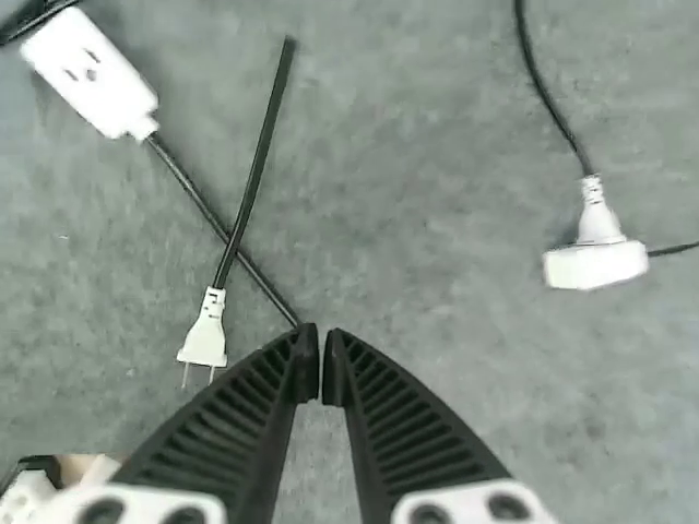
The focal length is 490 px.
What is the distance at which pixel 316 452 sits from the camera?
0.280m

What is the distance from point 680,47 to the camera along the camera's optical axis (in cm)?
30.0

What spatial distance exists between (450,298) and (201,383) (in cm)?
14.5

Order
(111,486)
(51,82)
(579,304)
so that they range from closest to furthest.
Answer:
(111,486) < (51,82) < (579,304)

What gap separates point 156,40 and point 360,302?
165 millimetres

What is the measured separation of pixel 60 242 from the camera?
0.773 feet

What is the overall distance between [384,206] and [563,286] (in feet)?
0.379

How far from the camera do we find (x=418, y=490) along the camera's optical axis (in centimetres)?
8.0

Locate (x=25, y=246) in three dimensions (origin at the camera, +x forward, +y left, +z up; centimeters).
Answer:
(23.3, 15.8, 0.8)

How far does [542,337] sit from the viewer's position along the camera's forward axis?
30.2 cm

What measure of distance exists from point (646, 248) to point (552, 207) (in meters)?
0.072

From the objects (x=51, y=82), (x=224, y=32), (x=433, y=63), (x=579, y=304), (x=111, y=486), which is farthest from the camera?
(x=579, y=304)

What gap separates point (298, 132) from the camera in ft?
0.836

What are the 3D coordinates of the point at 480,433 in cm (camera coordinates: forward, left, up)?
(30.2, -7.3, -10.5)

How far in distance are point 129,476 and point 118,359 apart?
19.0 cm

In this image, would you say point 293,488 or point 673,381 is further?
point 673,381

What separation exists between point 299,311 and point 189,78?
5.10 inches

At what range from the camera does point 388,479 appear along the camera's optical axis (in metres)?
0.083

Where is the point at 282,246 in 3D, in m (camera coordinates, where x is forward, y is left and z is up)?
(0.260, 0.041, 0.009)

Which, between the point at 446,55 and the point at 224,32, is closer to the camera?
the point at 224,32

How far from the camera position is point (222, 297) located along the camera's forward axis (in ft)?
0.825

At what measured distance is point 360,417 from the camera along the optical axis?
0.323 feet

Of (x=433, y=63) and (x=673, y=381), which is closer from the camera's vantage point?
(x=433, y=63)
